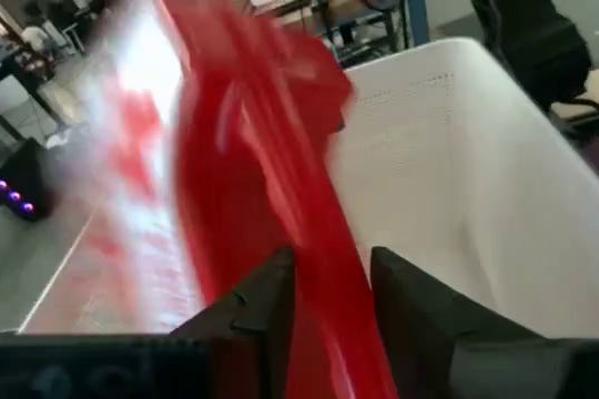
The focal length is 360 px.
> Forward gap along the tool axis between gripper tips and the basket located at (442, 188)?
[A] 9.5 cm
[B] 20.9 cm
B
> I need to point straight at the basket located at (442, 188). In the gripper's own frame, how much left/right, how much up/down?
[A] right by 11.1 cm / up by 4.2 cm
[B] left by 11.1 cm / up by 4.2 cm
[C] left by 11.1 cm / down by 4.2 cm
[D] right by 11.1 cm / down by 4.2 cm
D
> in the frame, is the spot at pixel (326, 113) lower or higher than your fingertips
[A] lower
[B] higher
B
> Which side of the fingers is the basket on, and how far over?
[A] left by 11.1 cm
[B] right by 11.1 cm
B
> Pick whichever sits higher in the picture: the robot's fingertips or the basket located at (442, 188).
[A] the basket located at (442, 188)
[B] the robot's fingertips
A
